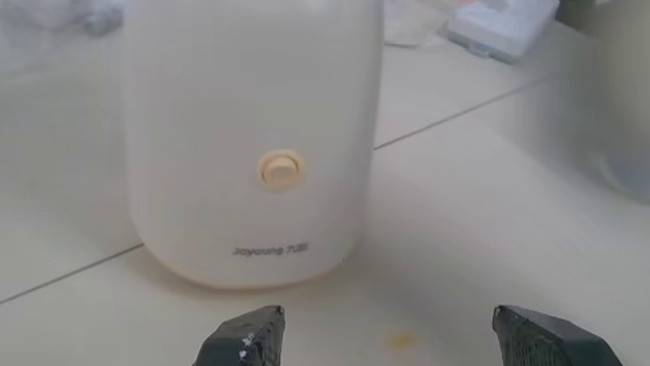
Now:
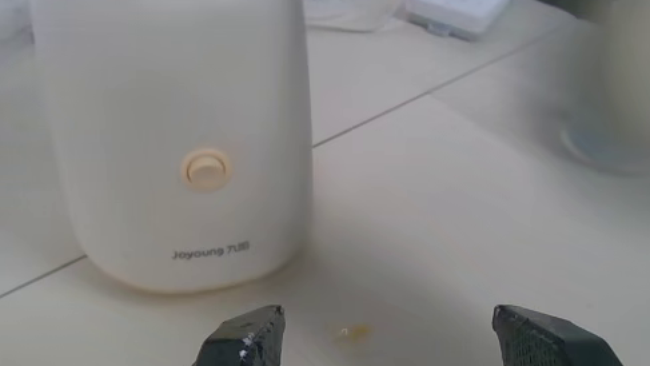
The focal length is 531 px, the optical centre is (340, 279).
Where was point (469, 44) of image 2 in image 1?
[507, 66]
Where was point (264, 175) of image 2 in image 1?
[332, 179]
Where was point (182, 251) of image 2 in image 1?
[243, 248]
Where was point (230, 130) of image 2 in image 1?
[307, 132]
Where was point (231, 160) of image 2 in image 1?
[303, 162]
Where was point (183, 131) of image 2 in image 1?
[263, 130]
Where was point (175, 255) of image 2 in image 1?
[236, 252]
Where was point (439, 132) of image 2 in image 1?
[482, 150]
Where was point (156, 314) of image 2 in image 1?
[213, 308]
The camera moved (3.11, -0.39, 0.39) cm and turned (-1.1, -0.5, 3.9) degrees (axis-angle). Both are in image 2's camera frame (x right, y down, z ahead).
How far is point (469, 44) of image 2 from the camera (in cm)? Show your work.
In image 1: (507, 66)
Lens distortion: small
With the camera's turn undone = (507, 66) rotated by (1.1, 0.5, -3.9) degrees = (498, 42)
Disparity in x = 498 - 469 = 29 px
Pixels from centre = 498 - 340 = 158 px
Depth = (focal length · move right - pixels from centre · move ahead) / disparity = (531 · 3.11 - 158 · 0.39) / 29 = (1651.41 - 61.62) / 29 = 1589.79 / 29 = 54.8 cm
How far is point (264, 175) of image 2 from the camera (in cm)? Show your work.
In image 1: (332, 179)
Lens distortion: small
With the camera's turn undone = (332, 179) rotated by (1.1, 0.5, -3.9) degrees = (329, 169)
Disparity in x = 329 - 264 = 65 px
Pixels from centre = 329 - 340 = -11 px
Depth = (focal length · move right - pixels from centre · move ahead) / disparity = (531 · 3.11 - (-11) · 0.39) / 65 = (1651.41 - (-4.29)) / 65 = 1655.7 / 65 = 25.5 cm
